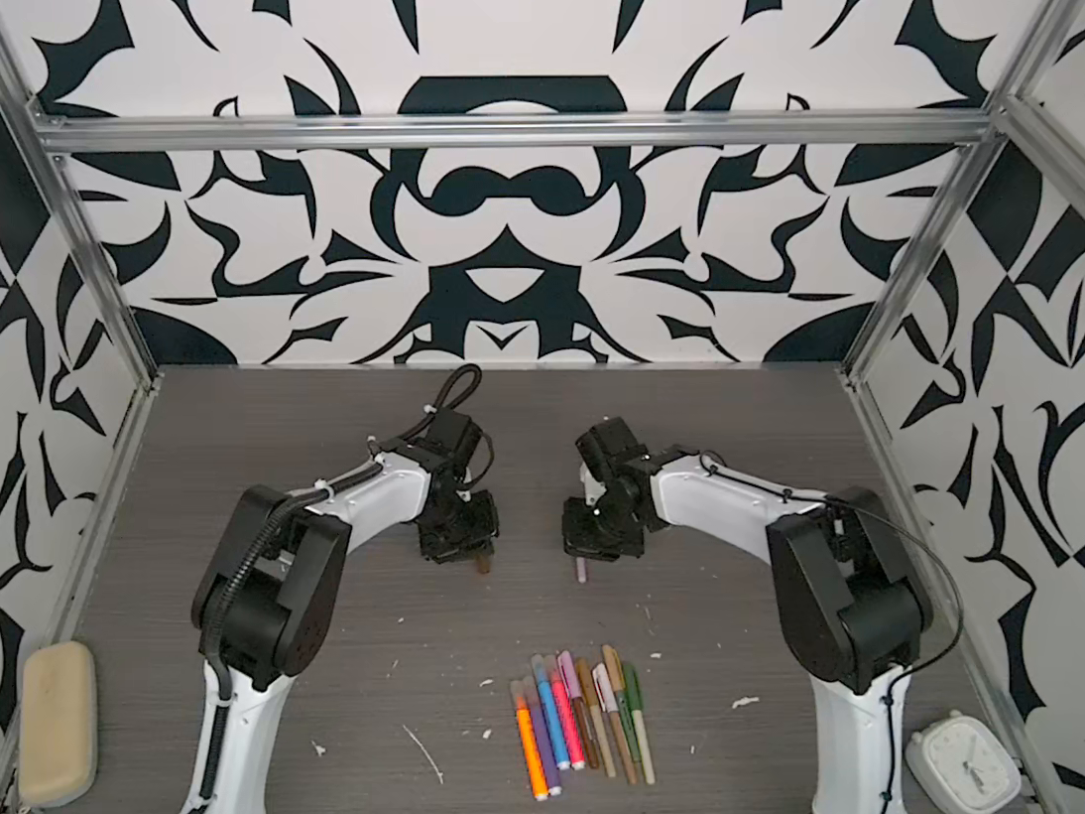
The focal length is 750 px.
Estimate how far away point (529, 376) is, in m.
1.24
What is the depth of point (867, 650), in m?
0.55
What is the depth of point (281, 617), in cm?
55.9
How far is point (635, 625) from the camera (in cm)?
94.7
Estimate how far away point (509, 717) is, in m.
0.87
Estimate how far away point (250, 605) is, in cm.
56.7
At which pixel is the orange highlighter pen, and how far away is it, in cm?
(530, 748), 83.9 cm
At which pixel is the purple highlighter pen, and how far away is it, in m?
(545, 748), 0.840 m
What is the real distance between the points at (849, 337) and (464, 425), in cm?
74.8
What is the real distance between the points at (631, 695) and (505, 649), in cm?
15.8
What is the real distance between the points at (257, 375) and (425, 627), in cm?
57.1
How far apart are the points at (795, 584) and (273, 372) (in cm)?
93.3
